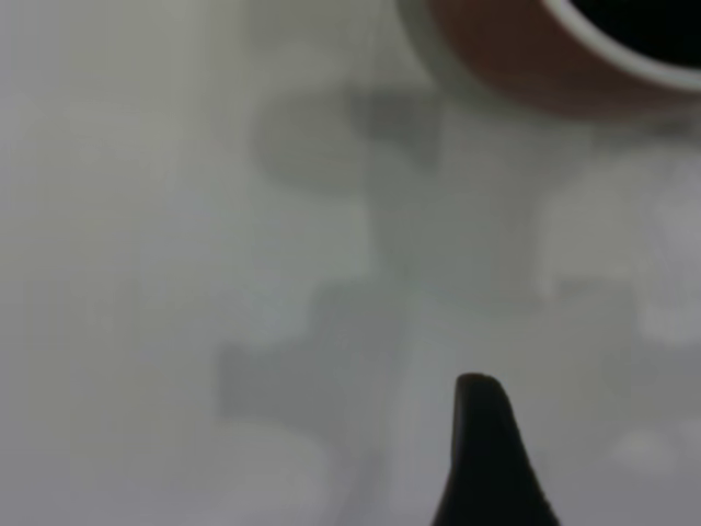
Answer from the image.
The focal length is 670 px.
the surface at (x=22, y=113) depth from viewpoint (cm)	20.7
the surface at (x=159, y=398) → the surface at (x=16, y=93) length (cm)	10.5
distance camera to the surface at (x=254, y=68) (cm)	19.9
